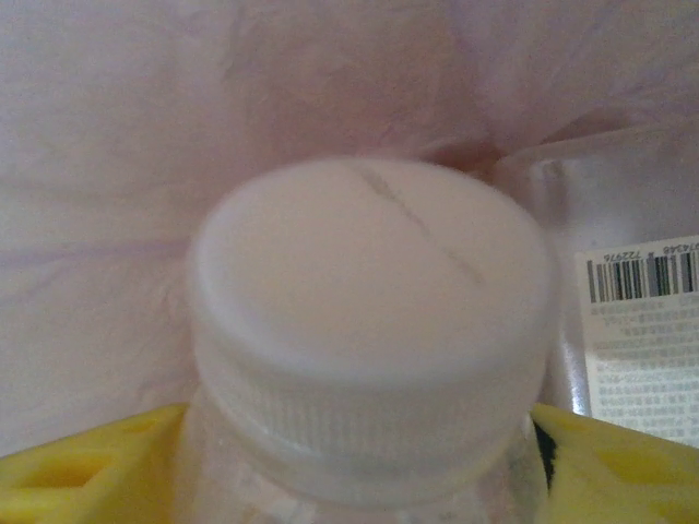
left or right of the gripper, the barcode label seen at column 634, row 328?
Going by the photo, right.
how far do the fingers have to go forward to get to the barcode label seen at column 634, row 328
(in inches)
It's 0.7 inches.
